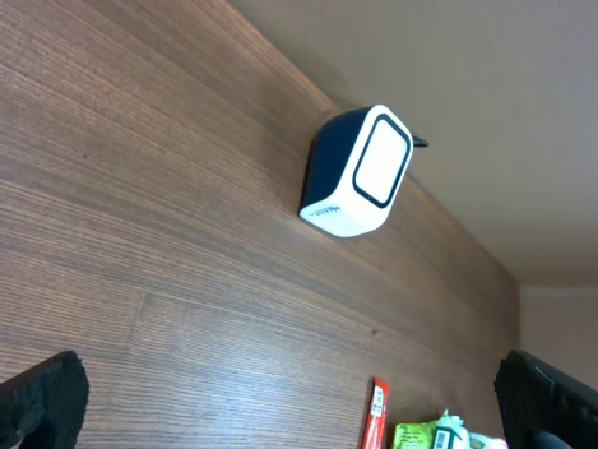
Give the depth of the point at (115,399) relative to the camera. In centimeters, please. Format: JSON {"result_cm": 27.7}
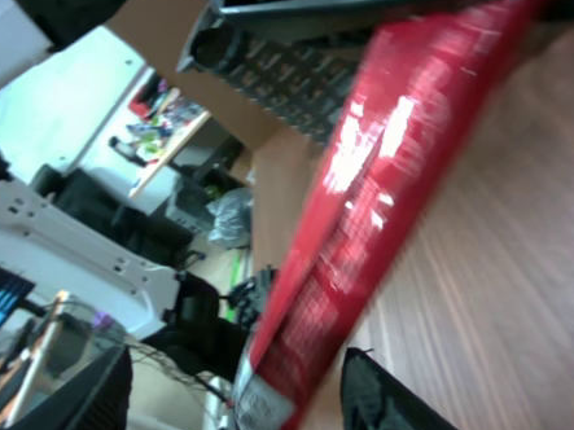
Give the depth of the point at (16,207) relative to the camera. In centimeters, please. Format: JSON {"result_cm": 33.4}
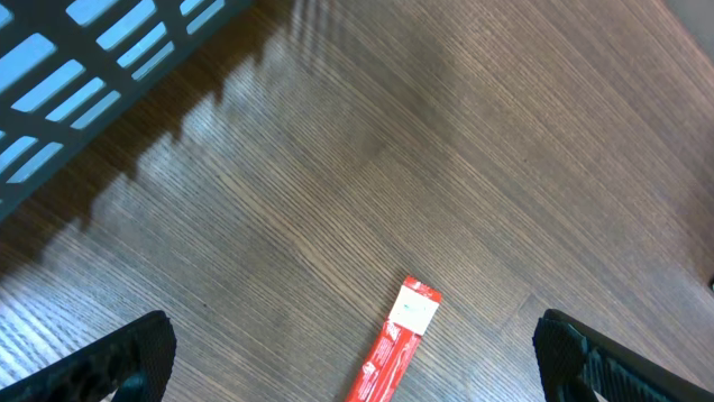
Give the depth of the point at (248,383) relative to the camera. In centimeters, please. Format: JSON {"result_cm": 23.7}
